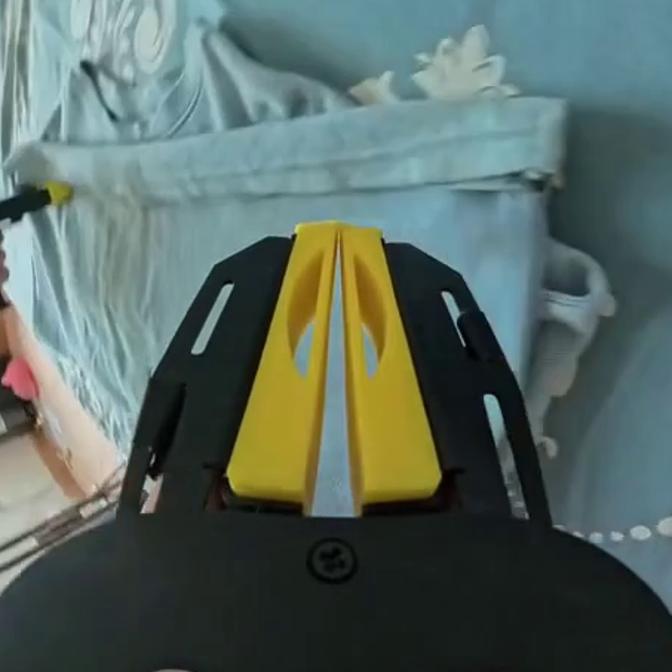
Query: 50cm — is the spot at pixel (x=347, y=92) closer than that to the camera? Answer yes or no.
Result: yes
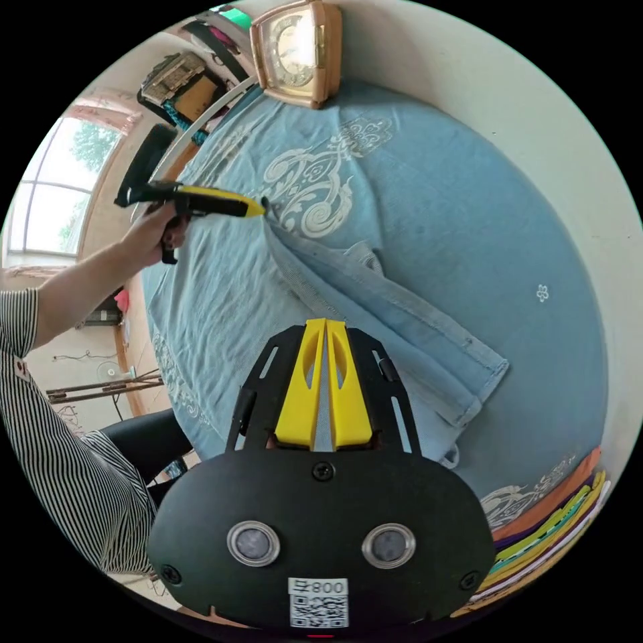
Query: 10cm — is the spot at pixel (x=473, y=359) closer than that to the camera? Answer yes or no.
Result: no
